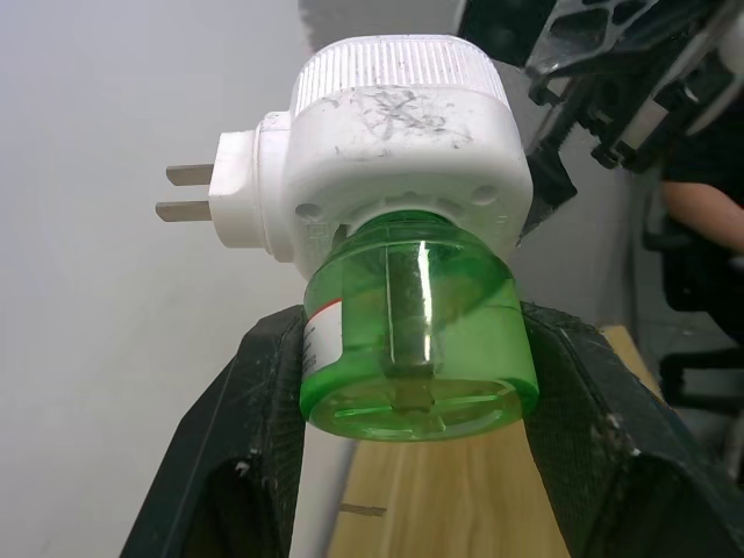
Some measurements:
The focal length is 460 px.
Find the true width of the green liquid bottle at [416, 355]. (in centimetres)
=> Something like 3.6 cm.
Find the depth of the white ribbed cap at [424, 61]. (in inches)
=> Approximately 3.6 in.
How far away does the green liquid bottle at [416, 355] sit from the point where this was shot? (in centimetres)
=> About 6.6 cm.
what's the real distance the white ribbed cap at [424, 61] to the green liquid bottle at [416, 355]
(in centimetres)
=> Roughly 6.1 cm in a straight line.
